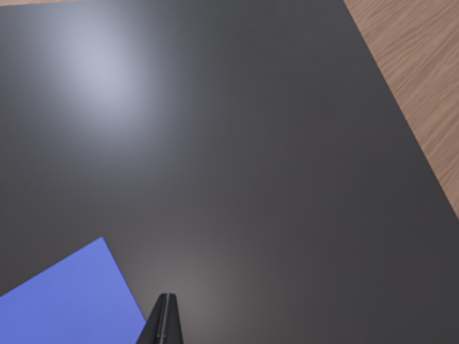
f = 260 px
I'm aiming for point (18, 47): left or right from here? I'd say left.
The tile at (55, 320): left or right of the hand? Left, as far as I can tell.
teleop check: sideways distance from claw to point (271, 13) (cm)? I'd say 7.9 cm to the right.
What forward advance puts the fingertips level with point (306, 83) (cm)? Still 8.3 cm.
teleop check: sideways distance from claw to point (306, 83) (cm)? 9.6 cm to the right, roughly.
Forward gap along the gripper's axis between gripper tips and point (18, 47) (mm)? Around 103 mm to go.
